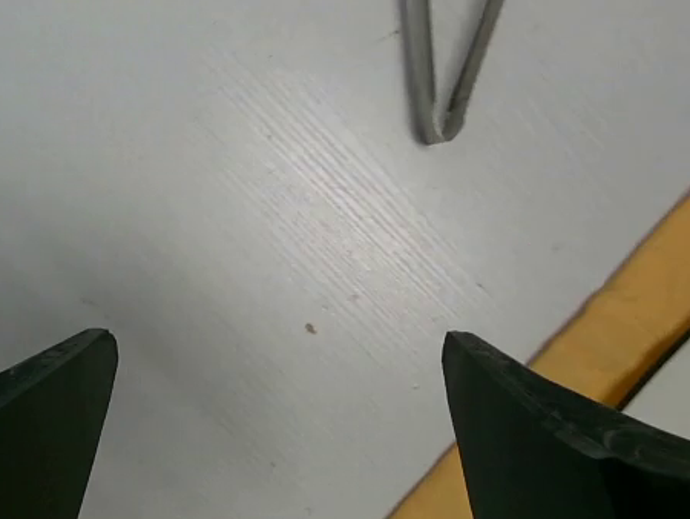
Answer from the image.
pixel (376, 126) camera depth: 33.4 centimetres
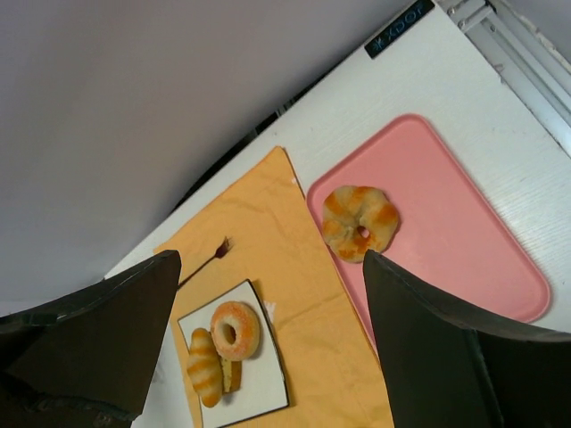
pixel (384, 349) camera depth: 12.1 centimetres
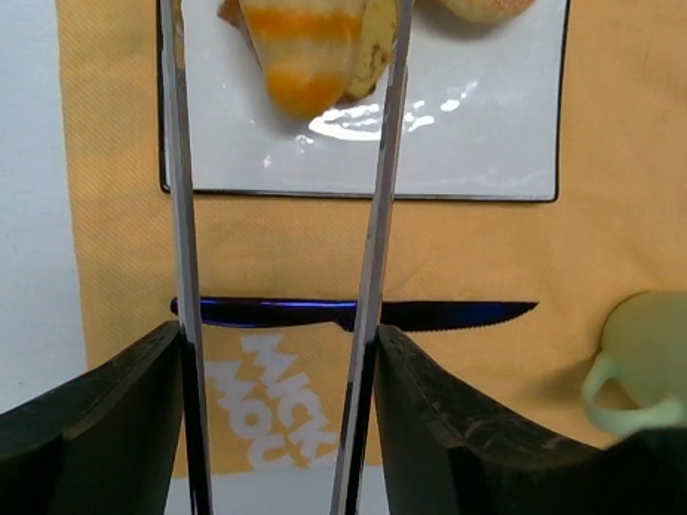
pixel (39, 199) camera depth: 30.1 centimetres
